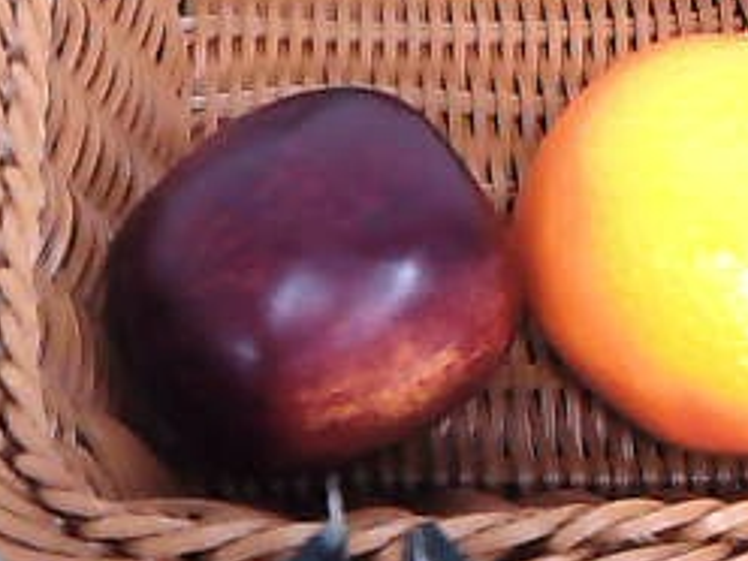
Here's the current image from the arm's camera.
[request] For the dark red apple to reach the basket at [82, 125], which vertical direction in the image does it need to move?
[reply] Up
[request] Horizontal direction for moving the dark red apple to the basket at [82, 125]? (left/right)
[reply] Left
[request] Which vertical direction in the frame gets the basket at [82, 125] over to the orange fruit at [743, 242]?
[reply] Down
